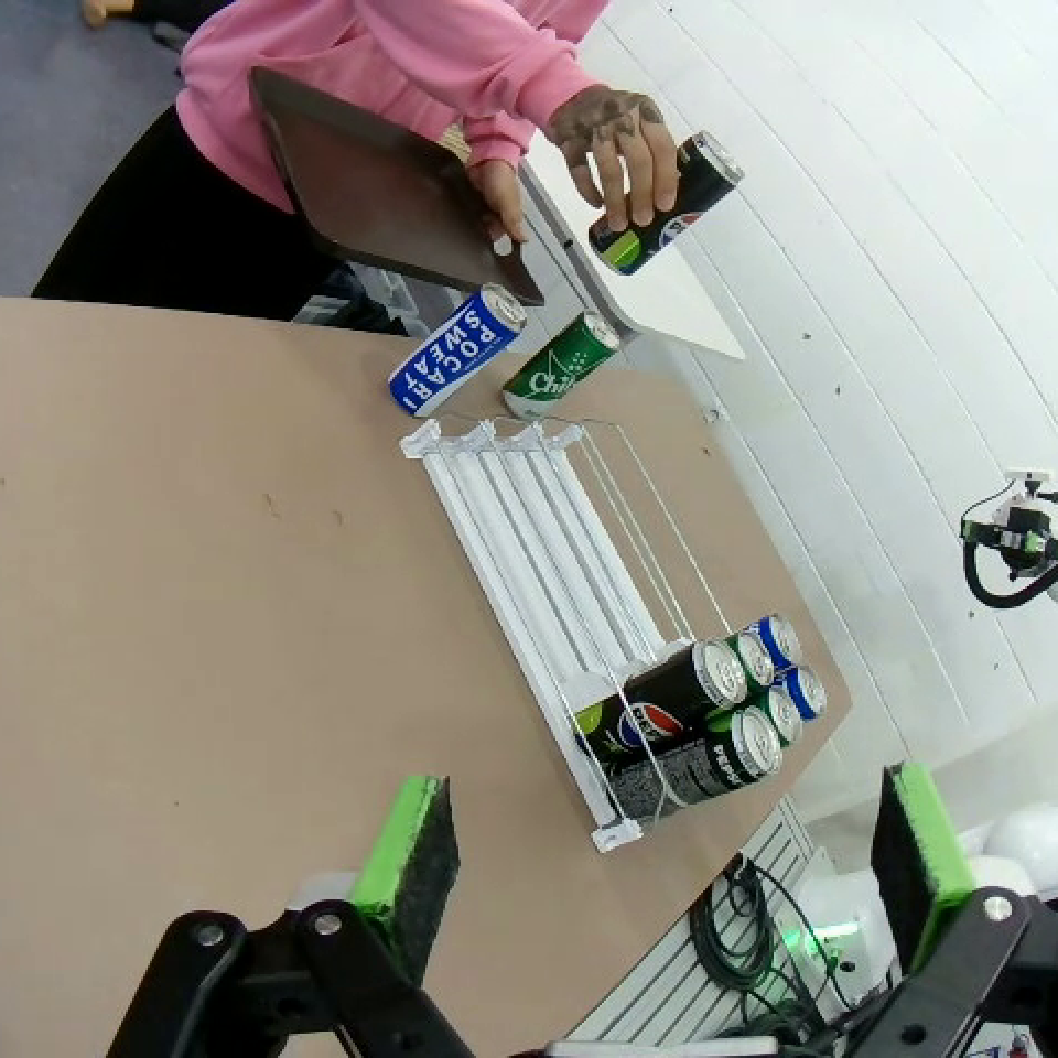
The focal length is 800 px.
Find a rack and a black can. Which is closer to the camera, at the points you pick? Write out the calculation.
Rack: pixel (576, 616), depth ≈ 72.2 cm
Black can: pixel (697, 682), depth ≈ 55.6 cm
Depths: 55.6 < 72.2
Closer to the camera: black can
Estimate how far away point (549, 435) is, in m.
0.836
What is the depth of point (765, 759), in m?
0.556
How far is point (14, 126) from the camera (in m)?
1.590
